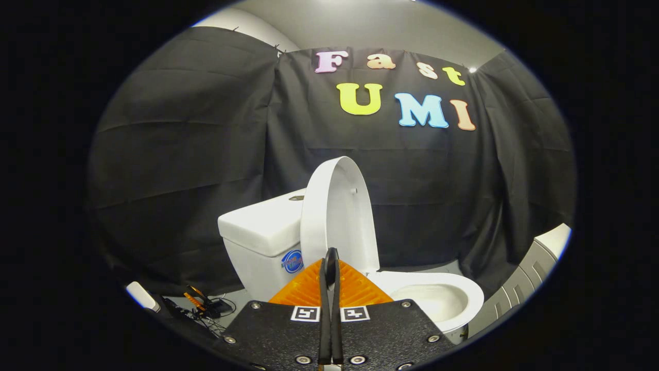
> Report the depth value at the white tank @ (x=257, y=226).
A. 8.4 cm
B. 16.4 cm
B
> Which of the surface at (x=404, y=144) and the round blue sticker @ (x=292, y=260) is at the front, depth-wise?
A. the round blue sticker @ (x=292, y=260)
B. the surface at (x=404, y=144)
A
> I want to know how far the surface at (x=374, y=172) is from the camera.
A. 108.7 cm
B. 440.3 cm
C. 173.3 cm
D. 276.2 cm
A
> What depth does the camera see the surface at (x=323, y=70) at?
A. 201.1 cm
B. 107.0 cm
B
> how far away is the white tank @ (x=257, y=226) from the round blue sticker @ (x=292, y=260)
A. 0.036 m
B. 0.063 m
B
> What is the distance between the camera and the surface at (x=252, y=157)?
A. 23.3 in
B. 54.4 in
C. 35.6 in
C
